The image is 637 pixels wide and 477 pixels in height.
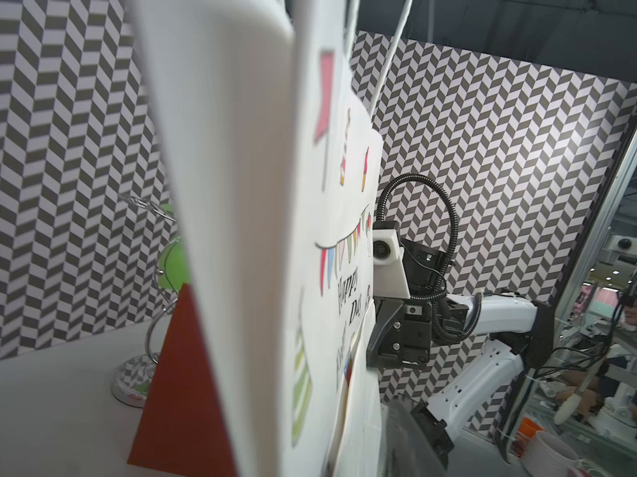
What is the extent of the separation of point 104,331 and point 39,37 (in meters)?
0.54

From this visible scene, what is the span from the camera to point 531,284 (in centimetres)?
66.3

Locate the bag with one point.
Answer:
[339,248]

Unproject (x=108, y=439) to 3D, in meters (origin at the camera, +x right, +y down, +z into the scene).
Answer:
(-0.324, 0.291, 0.410)

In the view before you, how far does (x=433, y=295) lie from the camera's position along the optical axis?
0.35 meters

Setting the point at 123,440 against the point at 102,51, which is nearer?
the point at 123,440

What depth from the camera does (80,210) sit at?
0.54 meters

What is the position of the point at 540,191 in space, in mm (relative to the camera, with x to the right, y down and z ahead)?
(565, -113, 663)

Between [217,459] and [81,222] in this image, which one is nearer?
[217,459]

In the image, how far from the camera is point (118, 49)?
1.706 ft

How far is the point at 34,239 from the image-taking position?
0.49 metres

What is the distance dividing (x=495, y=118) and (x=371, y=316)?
28.47 inches

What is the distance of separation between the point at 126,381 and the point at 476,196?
2.913ft

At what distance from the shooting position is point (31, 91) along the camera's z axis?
438mm

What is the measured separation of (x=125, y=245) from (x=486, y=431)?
40.15 inches

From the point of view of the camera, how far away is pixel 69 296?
564 mm

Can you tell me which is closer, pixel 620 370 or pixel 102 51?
pixel 102 51

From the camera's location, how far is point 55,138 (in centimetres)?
47.6
